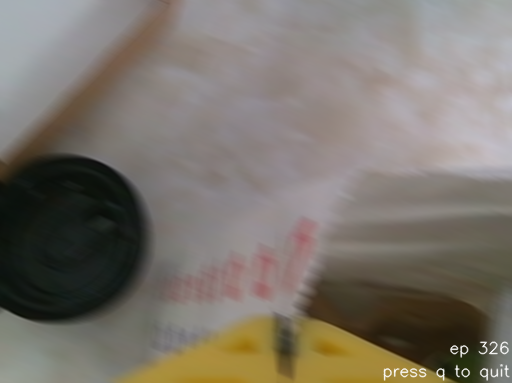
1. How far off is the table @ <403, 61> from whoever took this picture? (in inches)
about 16.6 inches
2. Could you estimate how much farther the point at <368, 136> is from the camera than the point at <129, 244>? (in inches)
about 3.5 inches
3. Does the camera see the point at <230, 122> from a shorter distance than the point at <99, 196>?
no
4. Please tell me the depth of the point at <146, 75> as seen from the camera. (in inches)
about 14.4 inches
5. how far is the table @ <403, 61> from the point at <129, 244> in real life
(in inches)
about 10.0 inches
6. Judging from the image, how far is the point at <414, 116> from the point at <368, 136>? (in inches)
about 1.8 inches
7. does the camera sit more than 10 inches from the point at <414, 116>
yes
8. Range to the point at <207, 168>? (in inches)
about 14.4 inches
